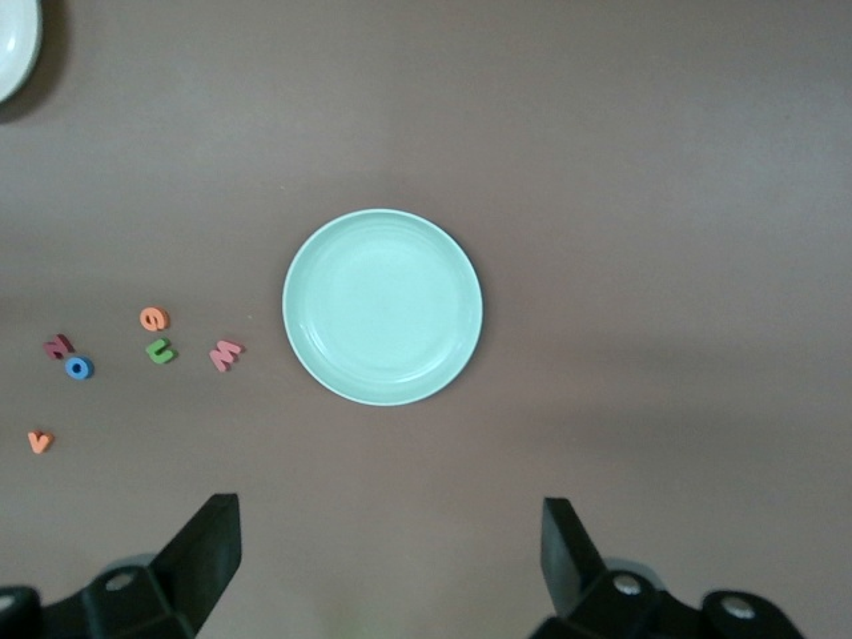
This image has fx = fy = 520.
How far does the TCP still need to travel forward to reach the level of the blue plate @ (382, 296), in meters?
0.372m
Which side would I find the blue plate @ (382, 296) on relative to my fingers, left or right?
left
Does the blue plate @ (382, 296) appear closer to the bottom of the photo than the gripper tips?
no
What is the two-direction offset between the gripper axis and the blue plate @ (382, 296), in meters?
0.033m to the left; 0.043m up
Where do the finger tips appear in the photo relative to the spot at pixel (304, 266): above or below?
below
